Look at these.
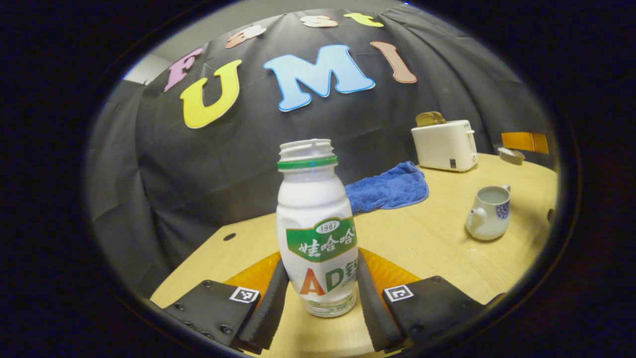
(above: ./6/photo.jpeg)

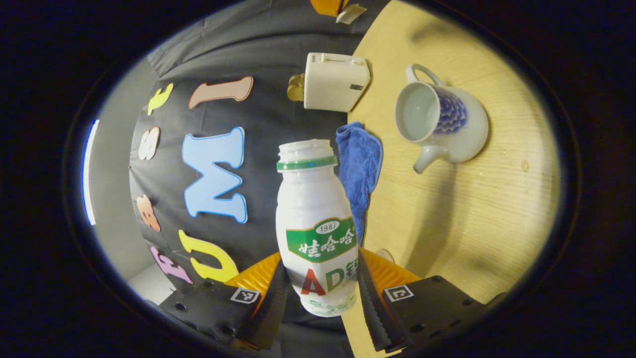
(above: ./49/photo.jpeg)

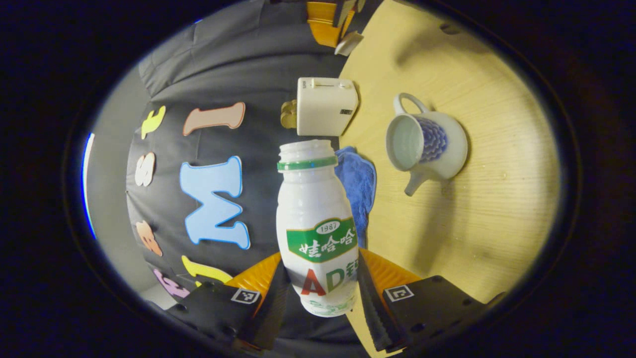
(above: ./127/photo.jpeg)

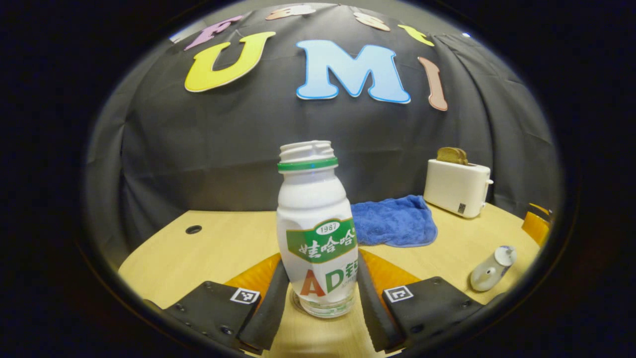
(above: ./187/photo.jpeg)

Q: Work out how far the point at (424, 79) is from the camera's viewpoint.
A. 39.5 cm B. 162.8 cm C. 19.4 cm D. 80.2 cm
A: A
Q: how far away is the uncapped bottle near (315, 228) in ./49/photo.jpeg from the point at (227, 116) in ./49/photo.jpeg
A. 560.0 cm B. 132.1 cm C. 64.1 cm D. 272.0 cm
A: C
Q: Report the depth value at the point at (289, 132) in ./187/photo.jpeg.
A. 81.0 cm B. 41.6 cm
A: B
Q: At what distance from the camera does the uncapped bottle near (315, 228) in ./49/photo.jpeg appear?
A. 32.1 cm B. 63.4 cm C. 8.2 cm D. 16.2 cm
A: C
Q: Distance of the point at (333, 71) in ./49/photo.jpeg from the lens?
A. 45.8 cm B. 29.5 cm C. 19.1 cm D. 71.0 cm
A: B
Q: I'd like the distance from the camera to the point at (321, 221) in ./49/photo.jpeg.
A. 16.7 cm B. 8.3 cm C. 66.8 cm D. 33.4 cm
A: B
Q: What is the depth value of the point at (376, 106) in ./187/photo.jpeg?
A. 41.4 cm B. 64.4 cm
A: A
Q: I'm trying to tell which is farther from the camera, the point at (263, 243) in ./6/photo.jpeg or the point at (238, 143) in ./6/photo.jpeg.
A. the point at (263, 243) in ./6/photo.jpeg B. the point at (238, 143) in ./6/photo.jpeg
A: B
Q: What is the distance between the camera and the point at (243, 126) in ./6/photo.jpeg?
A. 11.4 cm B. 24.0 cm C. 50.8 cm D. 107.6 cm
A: C
